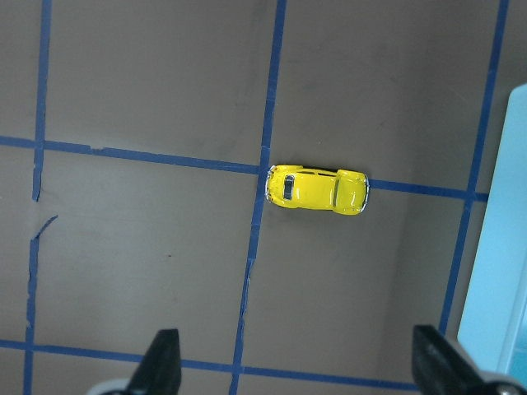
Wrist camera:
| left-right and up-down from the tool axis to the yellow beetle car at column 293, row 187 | right by 0.6 inches, then up by 1.8 inches |
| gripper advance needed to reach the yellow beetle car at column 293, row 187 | 9.5 inches |
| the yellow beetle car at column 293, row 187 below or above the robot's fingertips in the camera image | above |
